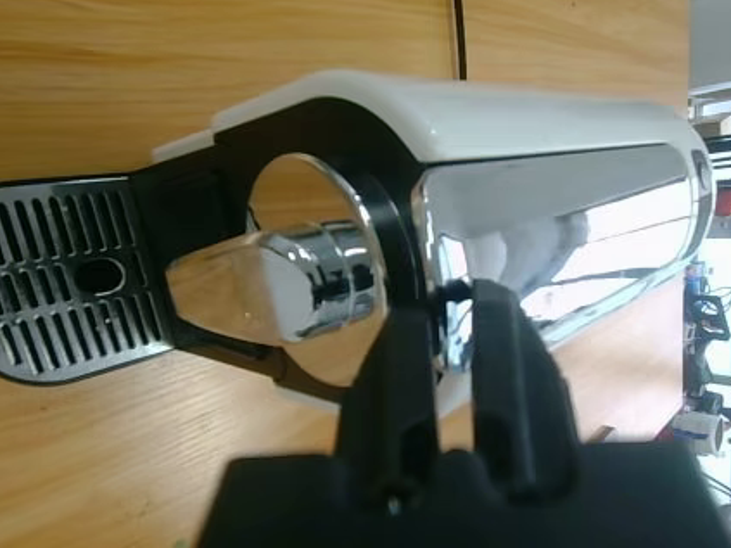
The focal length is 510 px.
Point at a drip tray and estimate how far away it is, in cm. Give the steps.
Position in the image: (54, 299)
Endpoints: (19, 184), (77, 378)
Apparent size = sqrt((77 - 19)**2 + (378 - 184)**2) = 202 px
Actual size ~ 8.3 cm
Depth = focal length * actual size / apparent size = 510 * 8.3 / 202 = 21.0 cm
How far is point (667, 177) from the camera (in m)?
0.206
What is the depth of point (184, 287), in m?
0.143
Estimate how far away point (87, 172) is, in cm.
24.0
